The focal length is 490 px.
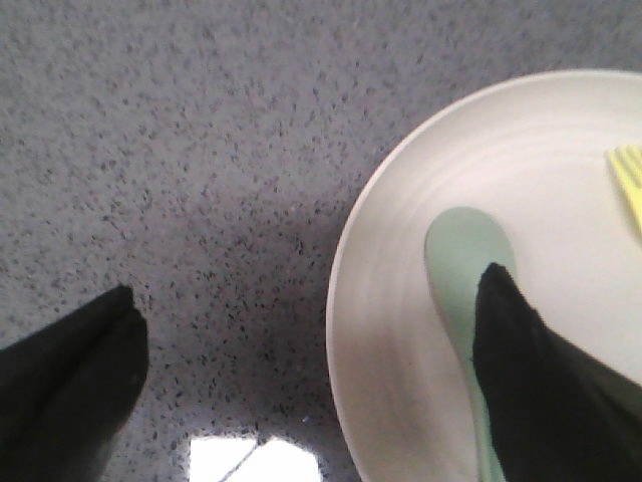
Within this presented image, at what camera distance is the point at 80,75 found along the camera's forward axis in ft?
0.87

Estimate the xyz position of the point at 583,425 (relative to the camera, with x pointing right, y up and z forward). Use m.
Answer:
(0.037, -0.029, 0.071)

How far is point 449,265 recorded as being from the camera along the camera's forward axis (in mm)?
212

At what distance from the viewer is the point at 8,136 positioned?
0.845ft

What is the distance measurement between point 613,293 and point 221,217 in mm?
179

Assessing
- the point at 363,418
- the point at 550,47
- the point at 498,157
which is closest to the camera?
the point at 363,418

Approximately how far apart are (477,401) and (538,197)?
95 millimetres

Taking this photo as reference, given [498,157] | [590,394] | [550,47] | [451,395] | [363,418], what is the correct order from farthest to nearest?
[550,47], [498,157], [451,395], [363,418], [590,394]

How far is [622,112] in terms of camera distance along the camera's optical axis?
22.3cm

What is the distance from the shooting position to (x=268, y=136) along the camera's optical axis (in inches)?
9.81

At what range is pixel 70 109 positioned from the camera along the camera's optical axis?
26.0 cm

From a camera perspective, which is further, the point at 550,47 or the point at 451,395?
the point at 550,47

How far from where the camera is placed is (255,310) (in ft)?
0.73

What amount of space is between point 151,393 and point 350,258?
0.343ft

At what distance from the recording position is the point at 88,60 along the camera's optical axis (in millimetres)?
269

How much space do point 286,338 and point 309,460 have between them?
0.05 meters

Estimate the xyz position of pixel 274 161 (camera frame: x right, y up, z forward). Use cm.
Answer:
(-2.4, 2.9, 24.5)

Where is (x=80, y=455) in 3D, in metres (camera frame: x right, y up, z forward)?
(-0.038, -0.037, 0.078)

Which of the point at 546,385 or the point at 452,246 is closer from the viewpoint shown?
the point at 546,385

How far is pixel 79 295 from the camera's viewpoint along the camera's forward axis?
0.23m

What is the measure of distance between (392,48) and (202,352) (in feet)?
0.59

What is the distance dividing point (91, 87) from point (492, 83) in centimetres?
20.9

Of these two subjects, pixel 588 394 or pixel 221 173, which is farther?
pixel 221 173
